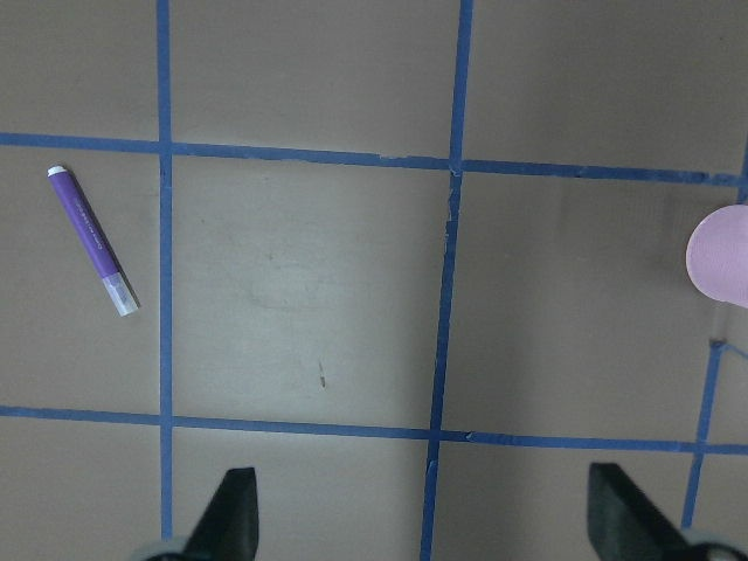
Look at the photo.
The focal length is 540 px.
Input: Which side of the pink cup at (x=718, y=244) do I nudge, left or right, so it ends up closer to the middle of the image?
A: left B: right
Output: B: right
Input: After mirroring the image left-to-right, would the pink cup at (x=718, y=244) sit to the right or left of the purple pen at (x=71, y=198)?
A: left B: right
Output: A: left
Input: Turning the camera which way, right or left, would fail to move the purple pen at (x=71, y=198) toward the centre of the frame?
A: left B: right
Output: B: right
